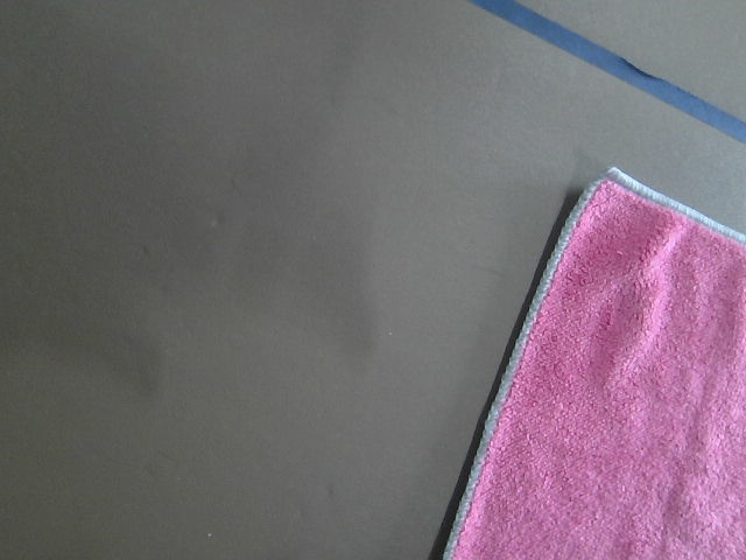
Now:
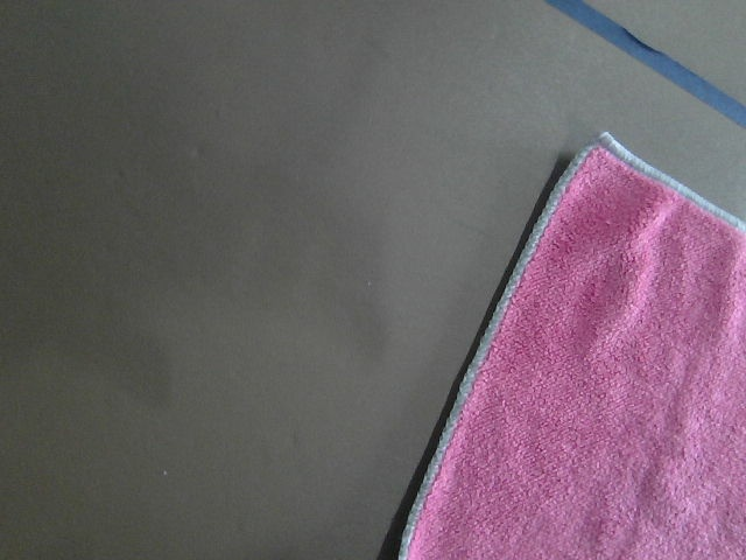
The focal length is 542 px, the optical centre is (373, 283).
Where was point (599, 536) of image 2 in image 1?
[629, 556]
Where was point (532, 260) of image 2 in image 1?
[547, 296]
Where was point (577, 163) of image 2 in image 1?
[586, 198]
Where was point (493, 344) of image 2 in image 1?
[514, 381]
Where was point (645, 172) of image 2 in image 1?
[653, 199]
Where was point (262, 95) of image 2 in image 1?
[275, 159]
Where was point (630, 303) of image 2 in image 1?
[645, 330]
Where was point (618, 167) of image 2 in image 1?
[626, 197]
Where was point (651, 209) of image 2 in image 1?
[660, 236]
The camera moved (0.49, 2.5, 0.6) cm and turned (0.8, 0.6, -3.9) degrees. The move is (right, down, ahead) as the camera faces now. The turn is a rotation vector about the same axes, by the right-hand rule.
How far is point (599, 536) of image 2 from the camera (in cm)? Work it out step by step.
In image 1: (629, 556)
Lens distortion: small
Corrected for the turn = (629, 556) rotated by (-0.8, -0.6, 3.9) degrees = (605, 581)
Disparity in y = 581 - 536 = 45 px
Pixels from centre = 581 - 283 = 298 px
Depth = (focal length × move down - pixels from centre × move ahead) / disparity = (542 × 2.5 - 298 × 0.6) / 45 = (1355 - 178.8) / 45 = 1176.2 / 45 = 26.1 cm
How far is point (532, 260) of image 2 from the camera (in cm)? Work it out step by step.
In image 1: (547, 296)
Lens distortion: small
Corrected for the turn = (547, 296) rotated by (-0.8, -0.6, 3.9) degrees = (539, 315)
Disparity in y = 315 - 260 = 55 px
Pixels from centre = 315 - 283 = 32 px
Depth = (focal length × move down - pixels from centre × move ahead) / disparity = (542 × 2.5 - 32 × 0.6) / 55 = (1355 - 19.2) / 55 = 1335.8 / 55 = 24.3 cm
